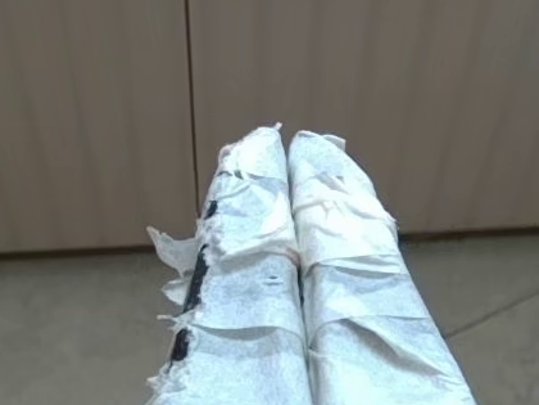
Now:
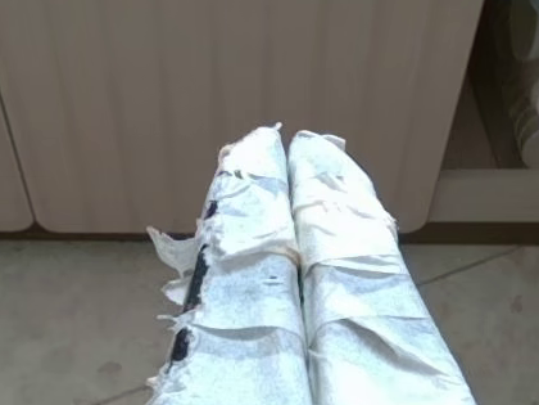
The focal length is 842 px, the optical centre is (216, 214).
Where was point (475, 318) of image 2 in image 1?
out of view
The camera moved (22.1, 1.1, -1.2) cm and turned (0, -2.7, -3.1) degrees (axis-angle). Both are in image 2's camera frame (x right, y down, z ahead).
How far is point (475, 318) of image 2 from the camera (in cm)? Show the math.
Match in image 1: out of view, so can't triangulate
Depth by eye ≈ 91.0 cm
